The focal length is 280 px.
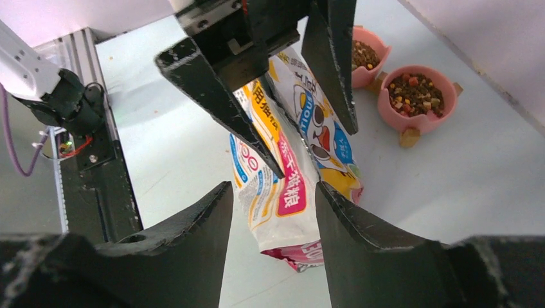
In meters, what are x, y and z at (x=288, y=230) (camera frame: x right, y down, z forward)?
(0.011, 0.061, 0.225)

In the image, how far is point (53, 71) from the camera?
436mm

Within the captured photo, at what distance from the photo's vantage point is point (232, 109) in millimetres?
167

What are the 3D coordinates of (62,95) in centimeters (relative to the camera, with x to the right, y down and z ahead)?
(-35.3, -9.9, 45.5)

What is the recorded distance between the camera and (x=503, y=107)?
52.2cm

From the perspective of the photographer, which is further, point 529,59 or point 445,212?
point 529,59

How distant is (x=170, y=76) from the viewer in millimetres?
133

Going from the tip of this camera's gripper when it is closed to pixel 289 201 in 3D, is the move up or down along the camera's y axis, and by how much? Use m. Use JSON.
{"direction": "down", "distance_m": 0.024}

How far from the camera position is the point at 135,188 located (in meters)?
0.510

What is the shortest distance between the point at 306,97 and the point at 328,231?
0.726 ft

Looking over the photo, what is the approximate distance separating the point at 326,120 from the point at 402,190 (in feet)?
0.751

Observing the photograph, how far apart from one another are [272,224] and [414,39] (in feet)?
1.891

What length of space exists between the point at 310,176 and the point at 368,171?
29.2 centimetres

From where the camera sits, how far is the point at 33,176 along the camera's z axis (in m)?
0.535

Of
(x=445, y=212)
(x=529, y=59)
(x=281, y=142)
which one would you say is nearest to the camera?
(x=281, y=142)

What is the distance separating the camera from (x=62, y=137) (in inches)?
22.37

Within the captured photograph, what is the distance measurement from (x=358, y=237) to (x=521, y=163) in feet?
1.864

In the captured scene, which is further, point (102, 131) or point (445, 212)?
point (102, 131)

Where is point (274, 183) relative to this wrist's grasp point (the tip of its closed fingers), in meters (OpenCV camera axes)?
(0.000, 0.012, 0.137)

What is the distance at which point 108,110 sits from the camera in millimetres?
589

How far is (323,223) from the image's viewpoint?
12.0 cm

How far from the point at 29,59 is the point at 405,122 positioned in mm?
588

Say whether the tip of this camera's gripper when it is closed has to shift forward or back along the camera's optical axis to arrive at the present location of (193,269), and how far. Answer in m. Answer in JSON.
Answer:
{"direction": "back", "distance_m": 0.074}

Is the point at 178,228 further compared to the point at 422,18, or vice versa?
the point at 422,18

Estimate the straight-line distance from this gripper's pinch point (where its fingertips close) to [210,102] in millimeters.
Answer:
60

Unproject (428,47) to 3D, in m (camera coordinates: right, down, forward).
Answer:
(0.333, -0.233, 0.595)

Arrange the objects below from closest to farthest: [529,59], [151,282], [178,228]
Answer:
1. [151,282]
2. [178,228]
3. [529,59]
